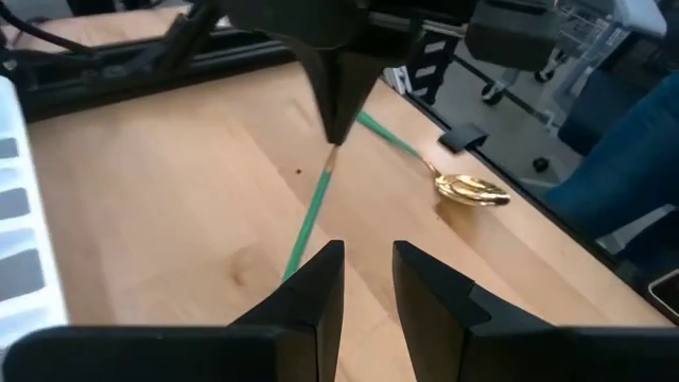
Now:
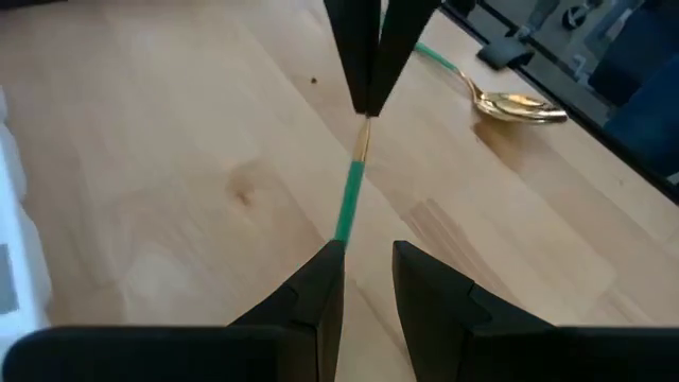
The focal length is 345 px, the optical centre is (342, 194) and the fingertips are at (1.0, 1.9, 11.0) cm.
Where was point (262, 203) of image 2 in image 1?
[253, 282]
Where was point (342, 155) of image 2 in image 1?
[321, 237]
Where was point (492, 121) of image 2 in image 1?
[451, 201]
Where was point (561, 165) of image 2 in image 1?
[511, 239]
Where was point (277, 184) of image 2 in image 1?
[266, 266]
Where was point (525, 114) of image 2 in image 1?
[473, 195]
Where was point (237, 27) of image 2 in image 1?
[235, 125]
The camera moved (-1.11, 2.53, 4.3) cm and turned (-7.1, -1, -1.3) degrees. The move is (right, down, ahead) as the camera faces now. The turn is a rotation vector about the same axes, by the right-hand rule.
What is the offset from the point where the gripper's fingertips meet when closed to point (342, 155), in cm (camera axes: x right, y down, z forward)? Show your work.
Match in image 1: (321, 237)
Lens distortion: small
Without the rotation = (321, 237) rotated by (7.1, 1, 1.3) degrees = (327, 194)
Shift in y = 194 − 155 = 39 px
Pixels from centre = 194 − 194 = 0 px
Depth = (focal length × move down − pixels from centre × move ahead) / shift = (345 × 2.53 − 0 × 4.3) / 39 = (872.85 − 0) / 39 = 872.85 / 39 = 22.4 cm
Right of the camera = (x − centre x) × depth / focal length = (342 − 342) × 22.4 / 345 = 0.0 cm
Down from the camera = (y − centre y) × depth / focal length = (155 − 194) × 22.4 / 345 = -2.5 cm
Offset = (right, down, depth) − fingertips = (0.0, -2.5, 22.4) − (1.0, 1.9, 11.0) = (-1.0, -4.4, 11.4) cm
Is that point where the fingertips would close? no
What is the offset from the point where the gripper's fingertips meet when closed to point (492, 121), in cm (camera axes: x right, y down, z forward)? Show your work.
Match in image 1: (451, 201)
Lens distortion: small
Without the rotation = (451, 201) rotated by (7.1, 1, 1.3) degrees = (459, 161)
Shift in y = 161 − 121 = 40 px
Pixels from centre = 161 − 194 = -33 px
Depth = (focal length × move down − pixels from centre × move ahead) / shift = (345 × 2.53 − (-33) × 4.3) / 40 = (872.85 − (-141.9)) / 40 = 1014.75 / 40 = 25.4 cm
Right of the camera = (x − centre x) × depth / focal length = (492 − 342) × 25.4 / 345 = 11.0 cm
Down from the camera = (y − centre y) × depth / focal length = (121 − 194) × 25.4 / 345 = -5.4 cm
Offset = (right, down, depth) − fingertips = (11.0, -5.4, 25.4) − (1.0, 1.9, 11.0) = (10.0, -7.3, 14.4) cm
Is that point where the fingertips would close? no
